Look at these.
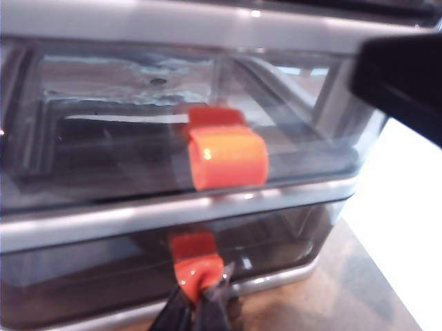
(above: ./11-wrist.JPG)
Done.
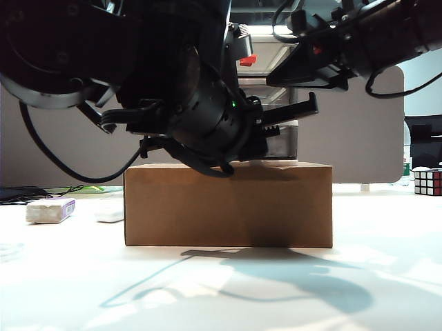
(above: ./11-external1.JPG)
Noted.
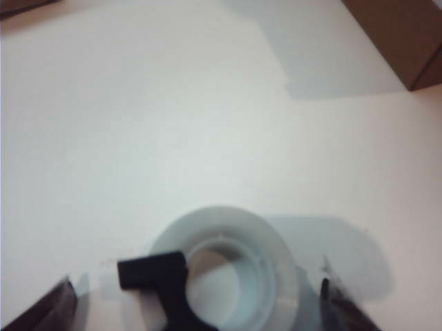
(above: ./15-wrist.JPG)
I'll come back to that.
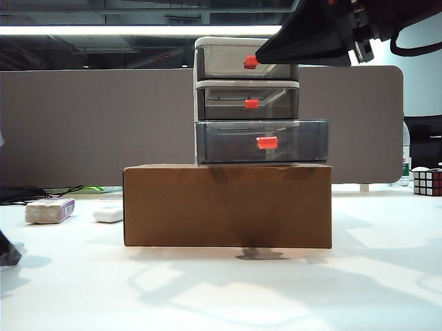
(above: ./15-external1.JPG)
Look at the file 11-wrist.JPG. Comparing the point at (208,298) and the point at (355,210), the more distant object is the point at (355,210).
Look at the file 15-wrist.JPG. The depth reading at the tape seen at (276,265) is 0.10 metres.
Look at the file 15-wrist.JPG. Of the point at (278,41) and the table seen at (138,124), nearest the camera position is the table seen at (138,124).
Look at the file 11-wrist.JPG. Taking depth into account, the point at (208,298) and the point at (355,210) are 0.28 metres apart.
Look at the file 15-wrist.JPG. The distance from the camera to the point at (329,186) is 0.13 metres.
